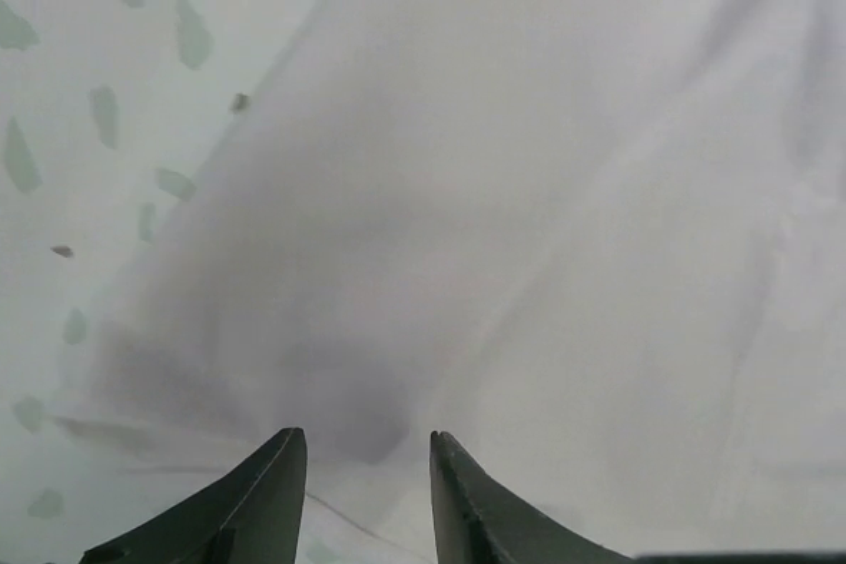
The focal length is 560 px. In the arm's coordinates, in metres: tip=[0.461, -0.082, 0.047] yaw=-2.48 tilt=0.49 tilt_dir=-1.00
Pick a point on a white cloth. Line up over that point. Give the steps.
White cloth: pixel (536, 229)
Going straight down, the gripper lands at: (365, 387)
Offset right in the image: about 0.052 m
Offset up in the image: about 0.051 m
Image right, in the arm's axes = (cos(yaw), sin(yaw)) = (cos(-2.48), sin(-2.48)) = (-0.789, -0.614)
Image up, in the arm's axes = (-sin(yaw), cos(yaw)) = (0.614, -0.789)
Move = offset right * image right + offset up * image up = 0.052 * (-0.789, -0.614) + 0.051 * (0.614, -0.789) = (-0.010, -0.072) m
New position = tip + move = (0.461, -0.082) + (-0.010, -0.072) = (0.451, -0.154) m
Length of the move = sqrt((-0.010)^2 + (-0.072)^2) = 0.073 m
Lined up already (within 0.02 m)? 0.073 >= 0.02, so no
